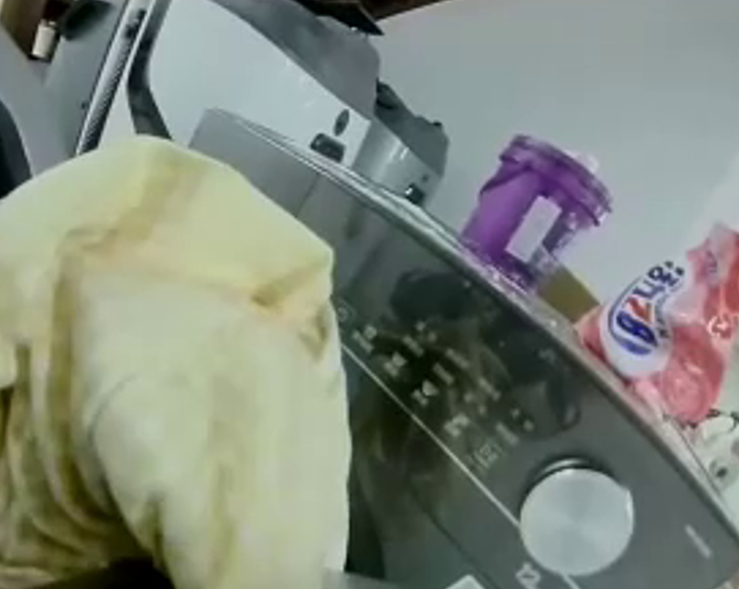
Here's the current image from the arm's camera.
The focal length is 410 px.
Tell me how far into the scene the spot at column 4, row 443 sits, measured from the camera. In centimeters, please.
roughly 7.5 cm
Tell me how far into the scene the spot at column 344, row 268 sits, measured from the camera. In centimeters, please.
roughly 30.0 cm
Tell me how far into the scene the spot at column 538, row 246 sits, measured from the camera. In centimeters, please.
roughly 57.0 cm
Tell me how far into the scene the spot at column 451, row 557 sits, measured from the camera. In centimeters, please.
roughly 24.5 cm
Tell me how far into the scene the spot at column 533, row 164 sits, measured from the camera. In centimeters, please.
roughly 56.4 cm
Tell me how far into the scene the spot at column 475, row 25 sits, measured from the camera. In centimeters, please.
roughly 162.7 cm
